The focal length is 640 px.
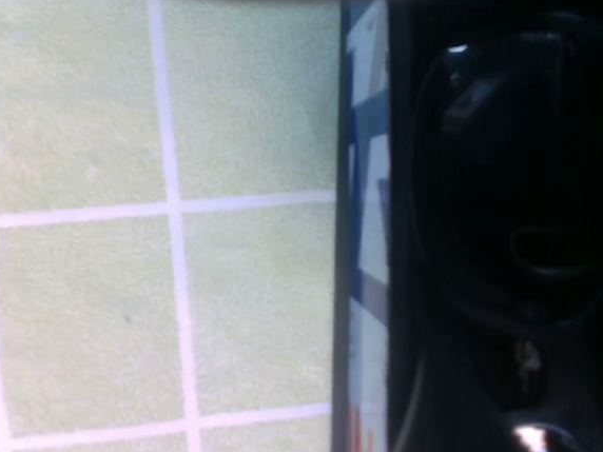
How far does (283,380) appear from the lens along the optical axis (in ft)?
0.47

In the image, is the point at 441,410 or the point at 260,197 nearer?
the point at 441,410

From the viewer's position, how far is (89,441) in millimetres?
139

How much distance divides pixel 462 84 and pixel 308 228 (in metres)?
0.04

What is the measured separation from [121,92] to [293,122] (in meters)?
0.04

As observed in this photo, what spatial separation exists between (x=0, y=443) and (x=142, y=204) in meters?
0.06

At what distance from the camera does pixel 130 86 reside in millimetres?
136

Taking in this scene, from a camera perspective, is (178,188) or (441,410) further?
(178,188)

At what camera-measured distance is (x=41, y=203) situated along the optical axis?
5.29 inches

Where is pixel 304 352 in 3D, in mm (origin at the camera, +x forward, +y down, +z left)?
(143, 29, -1)

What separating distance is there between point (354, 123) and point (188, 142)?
3.6 centimetres

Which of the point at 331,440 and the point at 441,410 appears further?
the point at 331,440

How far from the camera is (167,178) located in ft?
0.45

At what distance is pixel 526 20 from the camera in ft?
0.44

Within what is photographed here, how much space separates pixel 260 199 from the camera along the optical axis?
0.14 meters

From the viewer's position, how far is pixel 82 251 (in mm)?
136

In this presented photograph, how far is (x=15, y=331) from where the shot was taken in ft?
0.45

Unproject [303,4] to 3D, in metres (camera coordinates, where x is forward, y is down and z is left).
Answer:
(0.138, -0.047, 0.000)

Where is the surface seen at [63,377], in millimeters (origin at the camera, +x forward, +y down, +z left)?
(138, 33, 51)

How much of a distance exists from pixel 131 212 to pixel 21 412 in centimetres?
4.9
